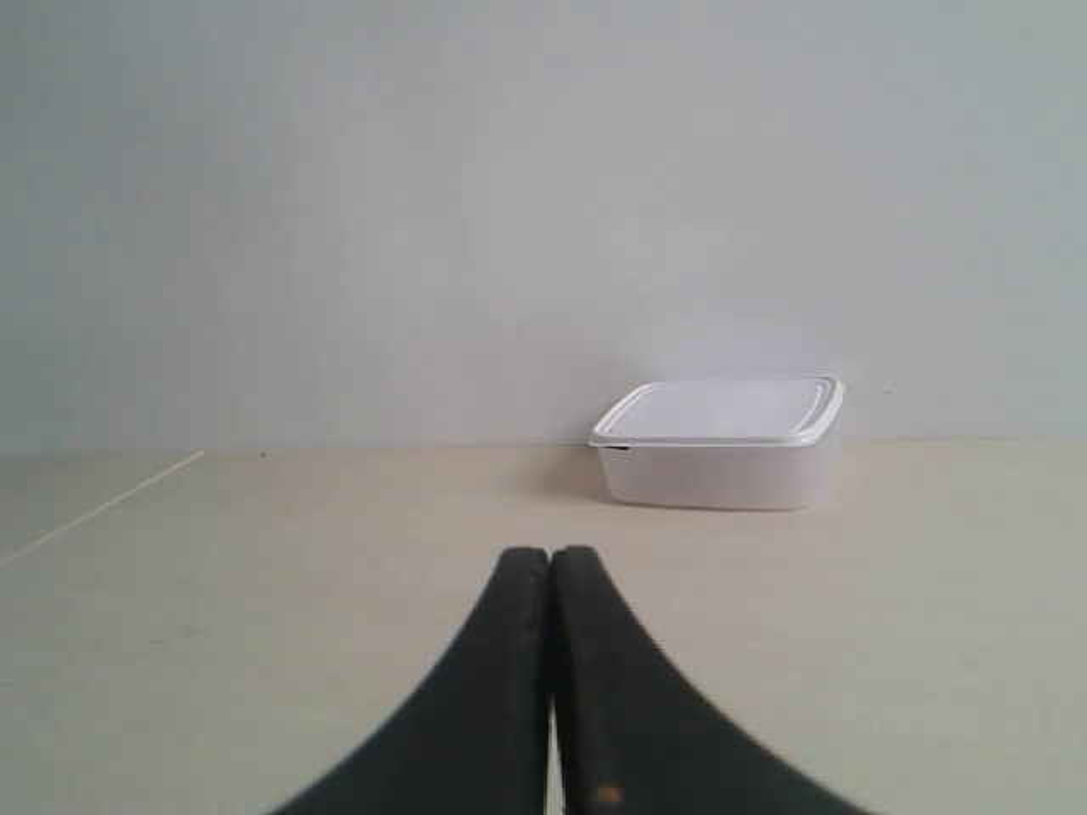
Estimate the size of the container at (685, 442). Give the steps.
Actual size ≈ 18.9 cm
Edge pixels: (590, 443), (836, 443)
Apparent size = 836 − 590 = 246 px
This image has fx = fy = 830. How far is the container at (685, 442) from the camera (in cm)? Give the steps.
Distance = focal length × actual size / apparent size = 830 × 18.9 / 246 = 63.8 cm
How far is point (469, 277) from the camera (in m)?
0.823
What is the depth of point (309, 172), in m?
0.852
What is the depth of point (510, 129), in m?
0.742
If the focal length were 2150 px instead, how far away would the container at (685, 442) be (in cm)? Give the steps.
Distance = focal length × actual size / apparent size = 2150 × 18.9 / 246 = 165.2 cm
